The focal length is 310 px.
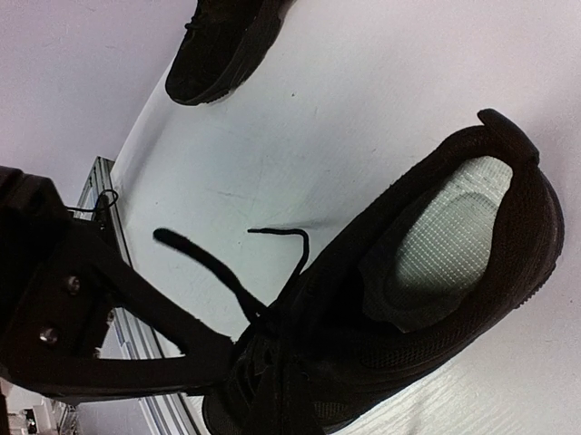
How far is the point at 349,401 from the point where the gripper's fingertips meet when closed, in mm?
45

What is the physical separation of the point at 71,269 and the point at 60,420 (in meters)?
0.94

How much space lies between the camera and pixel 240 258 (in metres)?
0.29

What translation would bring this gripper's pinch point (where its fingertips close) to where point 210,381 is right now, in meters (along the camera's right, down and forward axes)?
(-0.027, 0.003, -0.001)

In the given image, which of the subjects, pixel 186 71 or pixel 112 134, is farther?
pixel 112 134

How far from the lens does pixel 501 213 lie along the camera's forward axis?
0.244ft

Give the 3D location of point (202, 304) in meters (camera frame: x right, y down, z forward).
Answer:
(-0.086, 0.092, 0.315)

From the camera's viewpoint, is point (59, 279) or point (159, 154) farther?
point (159, 154)

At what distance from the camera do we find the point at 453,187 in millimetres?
130

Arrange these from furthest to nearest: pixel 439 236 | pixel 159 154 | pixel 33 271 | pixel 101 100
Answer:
1. pixel 101 100
2. pixel 159 154
3. pixel 439 236
4. pixel 33 271

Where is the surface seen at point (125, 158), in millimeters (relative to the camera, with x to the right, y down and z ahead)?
(-303, -115, 540)

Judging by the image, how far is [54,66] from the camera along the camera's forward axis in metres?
0.40

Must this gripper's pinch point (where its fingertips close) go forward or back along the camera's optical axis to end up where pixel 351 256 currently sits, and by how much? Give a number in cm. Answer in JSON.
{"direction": "forward", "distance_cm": 2.7}

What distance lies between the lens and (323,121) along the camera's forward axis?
0.26m

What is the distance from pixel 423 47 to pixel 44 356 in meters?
0.29

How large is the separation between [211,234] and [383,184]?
0.19m

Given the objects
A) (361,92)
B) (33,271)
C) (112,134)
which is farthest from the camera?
(112,134)

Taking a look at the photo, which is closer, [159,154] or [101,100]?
[159,154]

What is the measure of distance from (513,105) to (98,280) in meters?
0.25

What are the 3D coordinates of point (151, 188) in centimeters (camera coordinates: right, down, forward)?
(-19.9, -4.4, 43.9)

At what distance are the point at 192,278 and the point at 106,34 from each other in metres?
0.44

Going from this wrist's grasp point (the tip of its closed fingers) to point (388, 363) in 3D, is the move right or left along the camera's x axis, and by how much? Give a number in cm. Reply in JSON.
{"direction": "right", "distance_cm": 3.6}

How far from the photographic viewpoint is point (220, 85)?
1.087 ft

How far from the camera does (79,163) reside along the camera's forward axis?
55.5cm

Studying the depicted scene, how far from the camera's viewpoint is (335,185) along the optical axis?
239mm

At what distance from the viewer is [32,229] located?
84 mm

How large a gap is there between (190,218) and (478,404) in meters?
0.33
